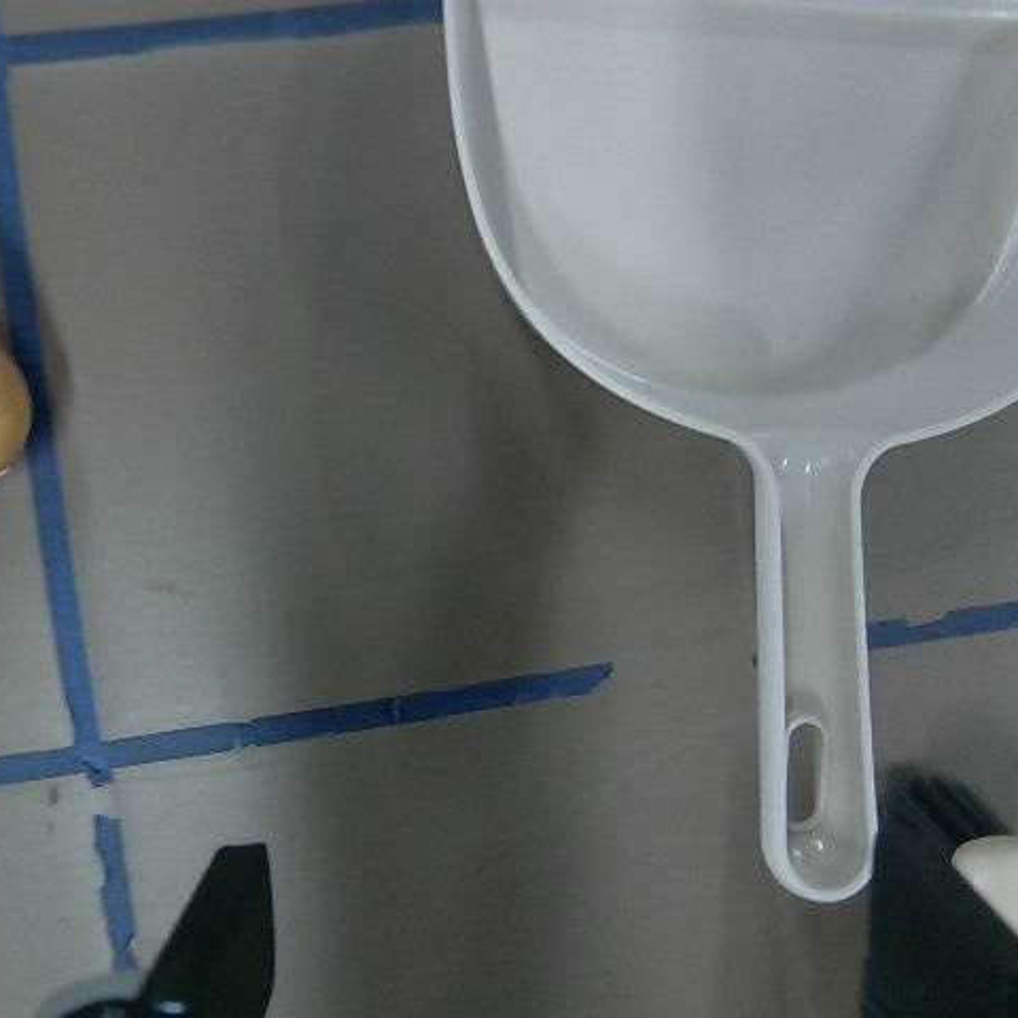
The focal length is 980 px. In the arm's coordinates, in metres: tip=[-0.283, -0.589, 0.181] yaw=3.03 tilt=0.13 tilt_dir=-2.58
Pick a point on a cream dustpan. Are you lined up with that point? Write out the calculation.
Cream dustpan: pixel (817, 227)
Going straight down, the gripper lands at: (472, 654)
Error right in the picture ≈ 0.125 m
Error up in the picture ≈ 0.151 m
Picture right, in the arm's axes = (cos(yaw), sin(yaw)) = (cos(3.03), sin(3.03)) = (-0.994, 0.111)
Picture up, in the arm's axes = (-sin(yaw), cos(yaw)) = (-0.111, -0.994)
Move = error right · picture right + error up · picture up = 0.125 · (-0.994, 0.111) + 0.151 · (-0.111, -0.994) = (-0.141, -0.136) m
Goal = tip + move = (-0.283, -0.589) + (-0.141, -0.136) = (-0.424, -0.725) m
Length of the move = √((-0.141)² + (-0.136)²) = 0.196 m
Lined up (within 0.02 m)? 0.196 ≥ 0.02, so no
